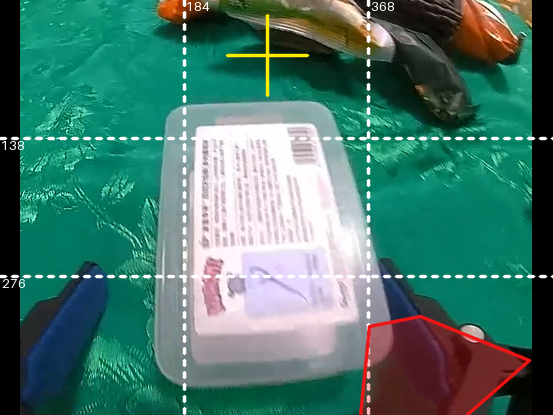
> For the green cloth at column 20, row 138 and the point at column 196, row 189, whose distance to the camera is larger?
green cloth at column 20, row 138
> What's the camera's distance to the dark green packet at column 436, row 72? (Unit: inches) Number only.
5.9
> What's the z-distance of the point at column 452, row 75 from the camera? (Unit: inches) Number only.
5.9
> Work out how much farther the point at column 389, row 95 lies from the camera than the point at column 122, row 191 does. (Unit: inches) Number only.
1.7
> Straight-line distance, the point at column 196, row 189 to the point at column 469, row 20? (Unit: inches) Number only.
8.4
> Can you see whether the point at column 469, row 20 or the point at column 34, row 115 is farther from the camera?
point at column 469, row 20
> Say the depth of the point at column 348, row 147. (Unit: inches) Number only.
5.8
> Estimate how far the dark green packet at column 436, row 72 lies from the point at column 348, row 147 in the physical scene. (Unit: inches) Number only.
2.6
